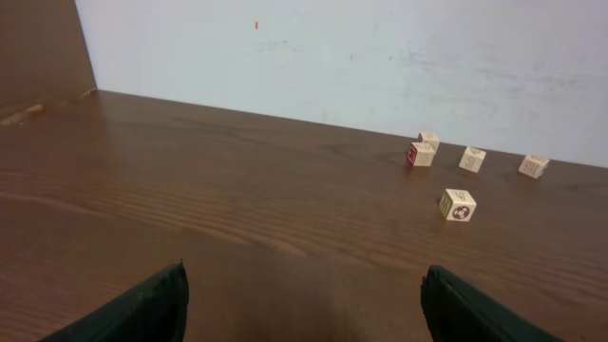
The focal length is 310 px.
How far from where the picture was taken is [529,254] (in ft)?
1.169

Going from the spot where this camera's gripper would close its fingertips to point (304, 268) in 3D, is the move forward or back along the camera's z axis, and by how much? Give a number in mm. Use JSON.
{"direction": "forward", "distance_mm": 213}

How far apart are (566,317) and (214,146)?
1.586ft

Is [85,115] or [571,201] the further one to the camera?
[85,115]

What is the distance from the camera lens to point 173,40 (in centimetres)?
58.7

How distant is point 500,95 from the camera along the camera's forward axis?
53.9cm

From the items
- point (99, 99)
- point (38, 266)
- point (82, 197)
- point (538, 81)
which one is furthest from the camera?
point (99, 99)

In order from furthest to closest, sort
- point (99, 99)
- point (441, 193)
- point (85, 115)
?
point (99, 99) > point (85, 115) > point (441, 193)

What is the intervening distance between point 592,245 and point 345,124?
41.1 cm

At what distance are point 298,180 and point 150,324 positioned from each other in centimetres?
36.9

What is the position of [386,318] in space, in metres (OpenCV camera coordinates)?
(0.070, 0.129, 0.270)

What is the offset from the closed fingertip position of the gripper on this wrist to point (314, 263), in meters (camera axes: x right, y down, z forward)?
(0.009, 0.060, 0.219)

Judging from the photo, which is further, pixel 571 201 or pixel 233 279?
pixel 571 201

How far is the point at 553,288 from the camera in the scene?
12.47 inches

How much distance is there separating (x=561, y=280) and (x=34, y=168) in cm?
65.4

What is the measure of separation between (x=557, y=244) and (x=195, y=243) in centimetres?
42.8

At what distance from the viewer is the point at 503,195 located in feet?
1.505

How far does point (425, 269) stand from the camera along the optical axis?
323 millimetres

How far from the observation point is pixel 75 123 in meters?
0.528

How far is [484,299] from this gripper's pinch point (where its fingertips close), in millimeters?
49

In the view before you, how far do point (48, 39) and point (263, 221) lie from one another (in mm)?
538

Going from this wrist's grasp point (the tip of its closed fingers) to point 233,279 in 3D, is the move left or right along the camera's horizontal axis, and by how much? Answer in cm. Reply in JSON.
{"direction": "left", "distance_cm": 6.8}

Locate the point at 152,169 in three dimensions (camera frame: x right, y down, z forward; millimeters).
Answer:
(-217, -3, 432)

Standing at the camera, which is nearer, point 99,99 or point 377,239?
point 377,239

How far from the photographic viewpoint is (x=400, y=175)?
0.481 meters

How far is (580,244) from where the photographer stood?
380 mm

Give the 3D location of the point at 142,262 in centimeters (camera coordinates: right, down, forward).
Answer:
(-15.9, 8.7, 29.5)
